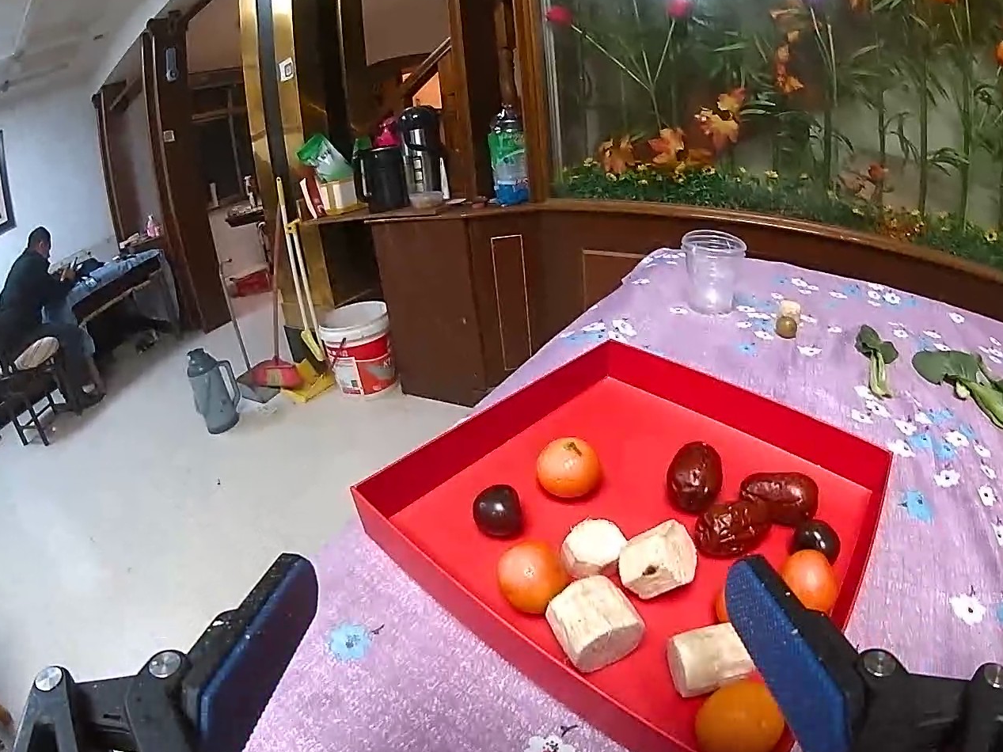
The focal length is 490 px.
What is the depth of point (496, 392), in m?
0.417
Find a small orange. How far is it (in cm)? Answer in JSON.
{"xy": [737, 719], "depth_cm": 13.7}
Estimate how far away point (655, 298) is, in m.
0.567
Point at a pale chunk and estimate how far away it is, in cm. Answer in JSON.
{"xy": [596, 623], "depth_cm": 17.5}
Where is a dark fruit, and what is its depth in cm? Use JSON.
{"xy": [495, 512], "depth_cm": 24.7}
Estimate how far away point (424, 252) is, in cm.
154.6
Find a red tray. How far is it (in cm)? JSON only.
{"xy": [623, 398], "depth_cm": 36.4}
